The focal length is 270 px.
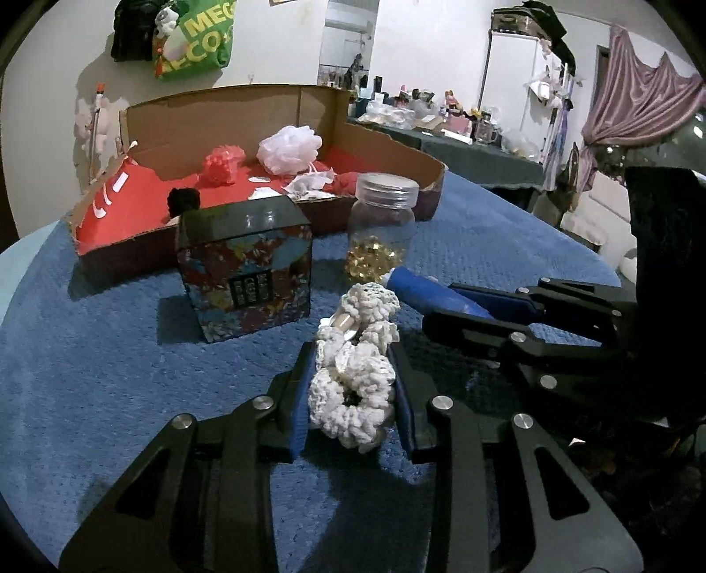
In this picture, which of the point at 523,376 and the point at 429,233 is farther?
the point at 429,233

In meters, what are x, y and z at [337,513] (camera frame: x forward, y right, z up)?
(0.079, -0.005, -0.093)

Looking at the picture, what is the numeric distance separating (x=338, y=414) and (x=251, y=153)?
16.42 inches

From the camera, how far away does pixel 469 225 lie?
31.3cm

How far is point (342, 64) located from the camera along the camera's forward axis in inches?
41.66

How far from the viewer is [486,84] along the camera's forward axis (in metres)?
1.463

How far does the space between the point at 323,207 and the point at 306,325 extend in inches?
3.96

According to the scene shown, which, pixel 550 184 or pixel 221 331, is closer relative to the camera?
pixel 221 331

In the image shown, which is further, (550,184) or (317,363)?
(550,184)

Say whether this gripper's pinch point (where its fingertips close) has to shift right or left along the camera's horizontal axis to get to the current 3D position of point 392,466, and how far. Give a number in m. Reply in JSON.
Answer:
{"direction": "right", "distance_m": 0.018}

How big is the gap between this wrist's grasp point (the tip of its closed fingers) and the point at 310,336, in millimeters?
34

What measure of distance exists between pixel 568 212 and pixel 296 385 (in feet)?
8.288

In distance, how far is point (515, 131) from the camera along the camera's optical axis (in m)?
1.229

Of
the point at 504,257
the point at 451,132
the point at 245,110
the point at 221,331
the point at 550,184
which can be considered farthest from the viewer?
the point at 550,184

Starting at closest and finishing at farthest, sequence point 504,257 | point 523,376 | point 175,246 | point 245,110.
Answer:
point 523,376, point 175,246, point 504,257, point 245,110

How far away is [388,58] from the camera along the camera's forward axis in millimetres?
1124

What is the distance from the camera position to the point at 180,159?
1.069 ft

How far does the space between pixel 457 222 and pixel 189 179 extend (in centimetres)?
38.3

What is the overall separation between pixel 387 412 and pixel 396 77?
1684 mm

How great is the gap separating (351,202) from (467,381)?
164 mm

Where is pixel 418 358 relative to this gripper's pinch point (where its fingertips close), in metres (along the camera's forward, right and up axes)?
(0.019, 0.039, -0.010)

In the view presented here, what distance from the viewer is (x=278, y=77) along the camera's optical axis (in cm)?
96.6

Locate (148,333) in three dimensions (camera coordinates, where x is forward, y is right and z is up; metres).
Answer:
(0.133, -0.126, -0.033)

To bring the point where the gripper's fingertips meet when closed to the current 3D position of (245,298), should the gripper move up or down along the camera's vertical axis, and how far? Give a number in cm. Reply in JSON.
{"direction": "up", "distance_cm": 2.6}

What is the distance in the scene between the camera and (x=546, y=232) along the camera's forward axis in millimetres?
344

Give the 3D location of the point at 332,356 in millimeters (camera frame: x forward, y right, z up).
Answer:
(113, -8, -32)

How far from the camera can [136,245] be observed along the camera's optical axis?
0.148m
